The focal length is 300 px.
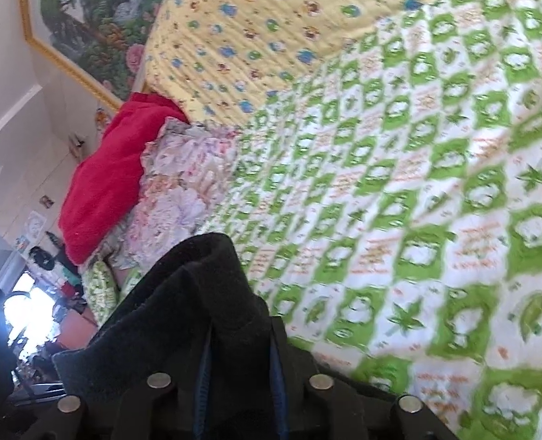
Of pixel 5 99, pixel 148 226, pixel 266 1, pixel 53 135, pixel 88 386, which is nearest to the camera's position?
pixel 88 386

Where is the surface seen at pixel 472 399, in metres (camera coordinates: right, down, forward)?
(0.094, 0.076, 0.093)

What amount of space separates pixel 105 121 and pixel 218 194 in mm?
1514

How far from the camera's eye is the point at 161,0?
29.08 inches

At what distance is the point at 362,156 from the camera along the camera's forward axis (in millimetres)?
320

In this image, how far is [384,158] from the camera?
11.33 inches

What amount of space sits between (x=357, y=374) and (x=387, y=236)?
10.7 cm

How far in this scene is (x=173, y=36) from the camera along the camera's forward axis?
571mm

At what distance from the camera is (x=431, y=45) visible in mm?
271

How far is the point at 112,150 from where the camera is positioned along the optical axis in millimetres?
715

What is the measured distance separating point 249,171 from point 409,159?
0.402 m

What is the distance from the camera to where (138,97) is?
851 mm

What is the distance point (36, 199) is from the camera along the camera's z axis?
2.390 meters

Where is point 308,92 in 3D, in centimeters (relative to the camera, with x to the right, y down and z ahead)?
(7.0, -22.2, 48.4)

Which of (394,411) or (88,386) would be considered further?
(88,386)

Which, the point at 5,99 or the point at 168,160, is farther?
the point at 5,99

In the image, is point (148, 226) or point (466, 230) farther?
point (148, 226)

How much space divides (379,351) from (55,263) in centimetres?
322.4

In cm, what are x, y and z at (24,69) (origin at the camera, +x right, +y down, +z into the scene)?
(-174.9, -118.9, 142.0)

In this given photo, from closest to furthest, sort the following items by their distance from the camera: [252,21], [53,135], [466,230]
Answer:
1. [466,230]
2. [252,21]
3. [53,135]

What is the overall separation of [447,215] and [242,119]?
57.5cm

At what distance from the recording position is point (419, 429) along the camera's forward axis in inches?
2.07

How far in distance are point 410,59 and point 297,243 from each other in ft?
0.871
